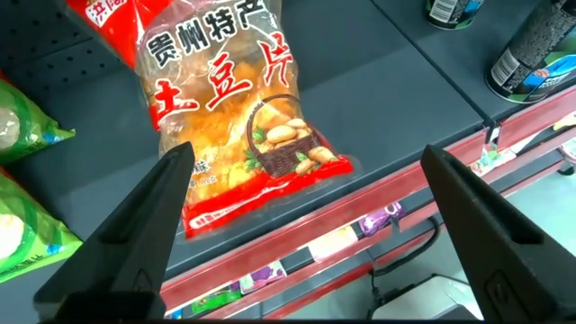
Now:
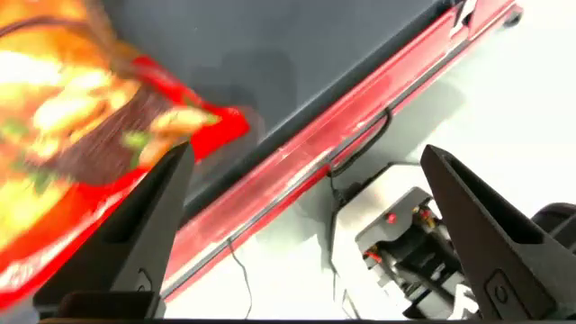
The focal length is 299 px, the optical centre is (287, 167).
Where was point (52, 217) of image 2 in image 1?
[243, 187]
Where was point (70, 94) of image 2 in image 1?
[287, 125]
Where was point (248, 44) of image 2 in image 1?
[359, 127]
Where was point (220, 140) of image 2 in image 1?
[336, 172]
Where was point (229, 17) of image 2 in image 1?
[350, 112]
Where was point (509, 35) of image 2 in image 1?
[561, 185]
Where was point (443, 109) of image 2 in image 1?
hidden
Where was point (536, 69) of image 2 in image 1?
out of view
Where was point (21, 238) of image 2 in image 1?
[222, 195]
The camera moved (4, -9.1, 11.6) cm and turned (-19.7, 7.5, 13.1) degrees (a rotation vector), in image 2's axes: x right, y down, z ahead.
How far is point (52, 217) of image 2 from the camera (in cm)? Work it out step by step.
In image 1: (243, 187)
Lens distortion: small
With the camera's turn undone = (243, 187) rotated by (19.7, -7.5, -13.1) degrees = (194, 97)
Parallax in x = 194 - 52 = 142 px
Pixels from centre = 194 - 287 = -93 px
Depth = (focal length * move right - pixels from centre * move ahead) / parallax = (299 * 4 - (-93) * 11.6) / 142 = (1196 - (-1078.8)) / 142 = 2274.8 / 142 = 16.0 cm
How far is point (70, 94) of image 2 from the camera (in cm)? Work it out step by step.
In image 1: (287, 125)
Lens distortion: small
With the camera's turn undone = (287, 125) rotated by (19.7, -7.5, -13.1) degrees = (222, 16)
Parallax in x = 222 - 70 = 152 px
Pixels from centre = 222 - 287 = -65 px
Depth = (focal length * move right - pixels from centre * move ahead) / parallax = (299 * 4 - (-65) * 11.6) / 152 = (1196 - (-754)) / 152 = 1950 / 152 = 12.8 cm
